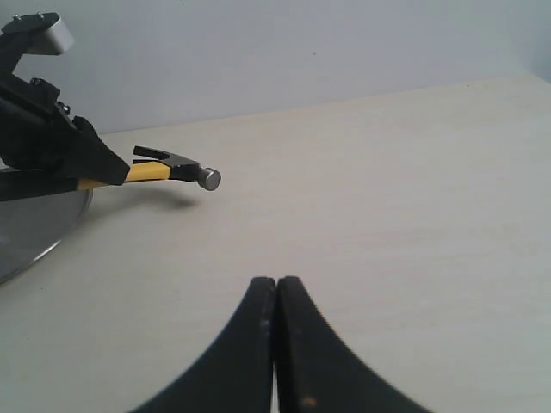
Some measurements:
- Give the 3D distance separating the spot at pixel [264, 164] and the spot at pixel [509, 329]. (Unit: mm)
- 321 mm.
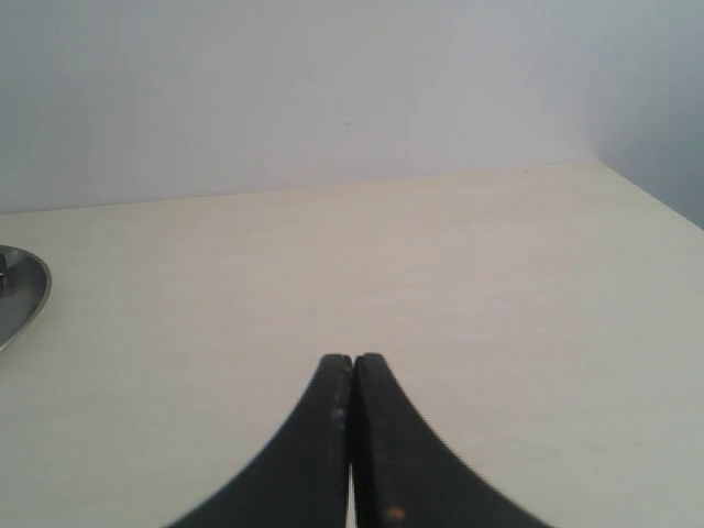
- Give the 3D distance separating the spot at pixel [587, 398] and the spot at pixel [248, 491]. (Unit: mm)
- 356 mm.
